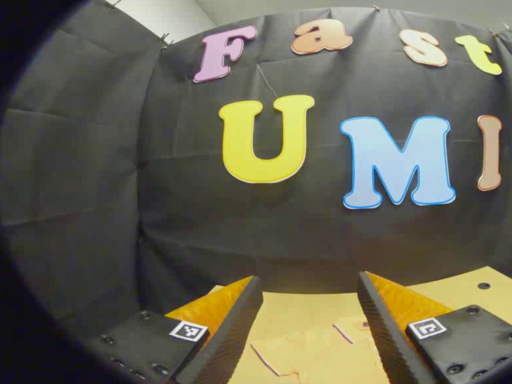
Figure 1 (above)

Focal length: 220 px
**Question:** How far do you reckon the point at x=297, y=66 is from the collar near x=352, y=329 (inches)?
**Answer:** 44.0

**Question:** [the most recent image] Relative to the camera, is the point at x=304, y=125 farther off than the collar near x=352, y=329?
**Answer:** yes

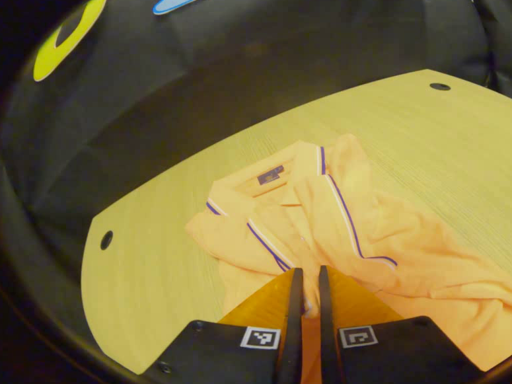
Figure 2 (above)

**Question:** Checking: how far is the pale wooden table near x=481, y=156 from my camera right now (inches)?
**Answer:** 6.3

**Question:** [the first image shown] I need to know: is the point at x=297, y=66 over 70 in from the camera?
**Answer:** no

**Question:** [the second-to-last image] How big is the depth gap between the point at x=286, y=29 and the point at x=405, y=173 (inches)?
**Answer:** 6.9

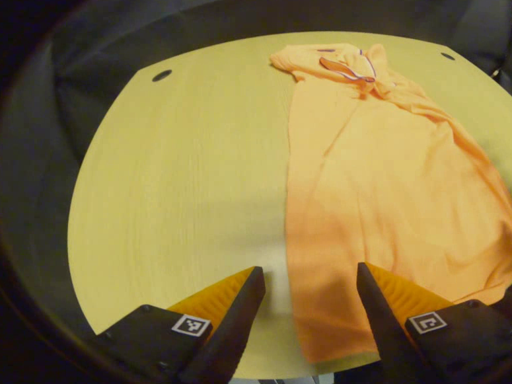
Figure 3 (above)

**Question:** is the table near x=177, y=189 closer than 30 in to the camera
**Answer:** yes

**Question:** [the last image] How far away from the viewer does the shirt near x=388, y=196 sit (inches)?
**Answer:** 7.5

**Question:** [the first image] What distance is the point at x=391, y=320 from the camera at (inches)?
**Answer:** 2.7

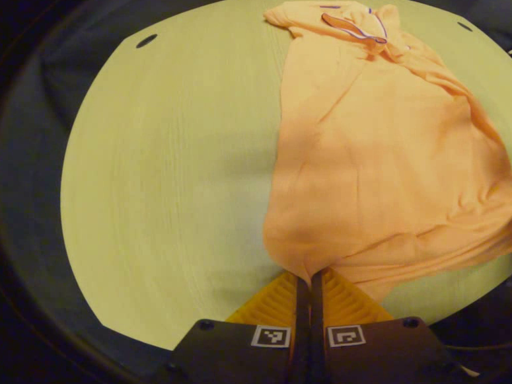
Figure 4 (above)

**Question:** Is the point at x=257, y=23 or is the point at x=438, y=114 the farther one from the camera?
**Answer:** point at x=257, y=23

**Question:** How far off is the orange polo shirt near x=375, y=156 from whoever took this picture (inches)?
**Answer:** 7.2

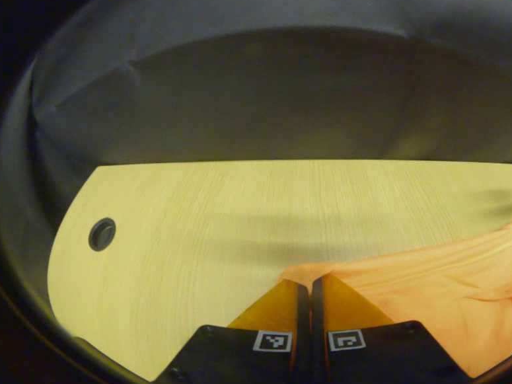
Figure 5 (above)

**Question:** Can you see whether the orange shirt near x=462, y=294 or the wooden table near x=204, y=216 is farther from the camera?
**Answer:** wooden table

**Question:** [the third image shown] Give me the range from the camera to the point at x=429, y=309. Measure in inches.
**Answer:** 2.3

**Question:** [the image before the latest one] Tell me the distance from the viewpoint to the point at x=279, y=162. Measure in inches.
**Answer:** 7.8

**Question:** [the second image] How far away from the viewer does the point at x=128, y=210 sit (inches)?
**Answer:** 17.9

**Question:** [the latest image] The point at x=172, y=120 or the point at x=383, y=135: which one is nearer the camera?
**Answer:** point at x=383, y=135

